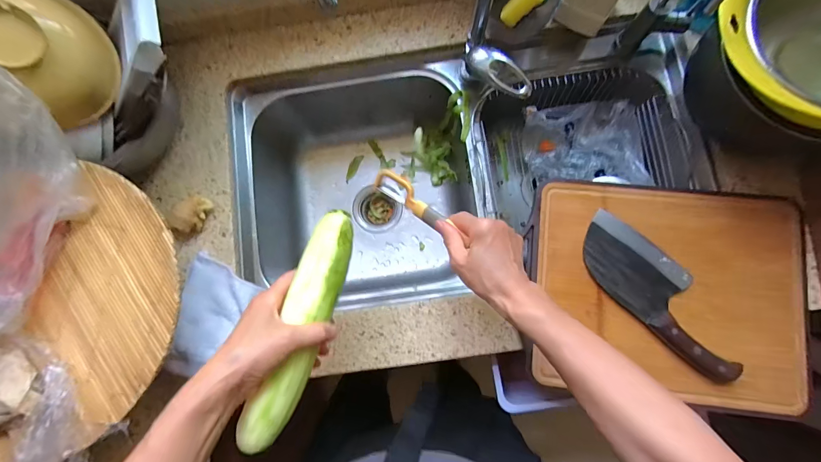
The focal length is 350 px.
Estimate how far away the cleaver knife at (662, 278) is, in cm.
47.1
